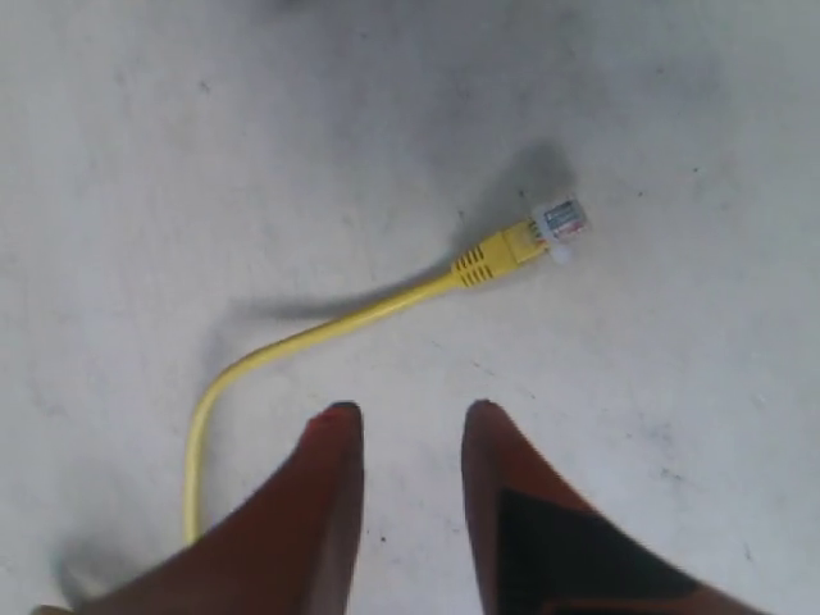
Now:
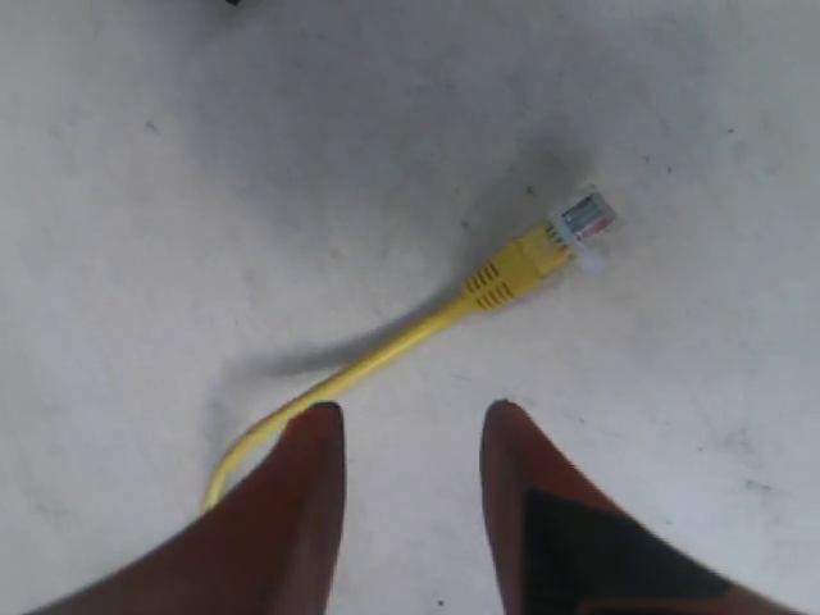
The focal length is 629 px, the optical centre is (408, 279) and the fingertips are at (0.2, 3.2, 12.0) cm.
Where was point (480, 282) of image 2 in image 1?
[467, 262]
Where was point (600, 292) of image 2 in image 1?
[565, 286]
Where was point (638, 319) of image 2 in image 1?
[593, 314]
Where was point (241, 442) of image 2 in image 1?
[233, 368]
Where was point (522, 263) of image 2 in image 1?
[504, 250]
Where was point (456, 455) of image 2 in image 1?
[422, 411]
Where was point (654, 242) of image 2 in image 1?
[616, 251]
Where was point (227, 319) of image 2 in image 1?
[240, 262]
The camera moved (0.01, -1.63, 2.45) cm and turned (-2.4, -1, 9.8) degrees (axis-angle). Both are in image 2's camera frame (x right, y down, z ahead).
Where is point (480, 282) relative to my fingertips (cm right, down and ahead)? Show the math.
Same point in image 1: (467, 262)
Lens distortion: small
With the camera's turn undone = (467, 262) rotated by (2.4, 1, -9.8) degrees = (472, 225)
Parallax in y = 225 - 282 = -57 px
Pixels from centre = 225 - 279 = -54 px
Depth = (focal length * move down - pixels from centre * move ahead) / parallax = (629 * (-1.63) - (-54) * 2.45) / (-57) = (-1025.27 - (-132.3)) / (-57) = -892.97 / (-57) = 15.7 cm
Right of the camera = (x - centre x) * depth / focal length = (480 - 408) * 15.7 / 629 = 1.8 cm
Down from the camera = (y - centre y) * depth / focal length = (282 - 279) * 15.7 / 629 = 0.1 cm
From the fingertips = (right, down, depth) - fingertips = (1.8, 0.1, 15.7) - (0.2, 3.2, 12.0) = (1.6, -3.1, 3.7) cm
Is that point where the fingertips would close? no
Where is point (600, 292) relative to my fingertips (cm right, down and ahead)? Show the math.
Same point in image 1: (565, 286)
Lens distortion: small
With the camera's turn undone = (565, 286) rotated by (2.4, 1, -9.8) degrees = (574, 232)
Parallax in y = 232 - 292 = -60 px
Pixels from centre = 232 - 279 = -47 px
Depth = (focal length * move down - pixels from centre * move ahead) / parallax = (629 * (-1.63) - (-47) * 2.45) / (-60) = (-1025.27 - (-115.15)) / (-60) = -910.12 / (-60) = 15.2 cm
Right of the camera = (x - centre x) * depth / focal length = (600 - 408) * 15.2 / 629 = 4.6 cm
Down from the camera = (y - centre y) * depth / focal length = (292 - 279) * 15.2 / 629 = 0.3 cm
From the fingertips = (right, down, depth) - fingertips = (4.6, 0.3, 15.2) - (0.2, 3.2, 12.0) = (4.4, -2.9, 3.2) cm
Is that point where the fingertips would close? no
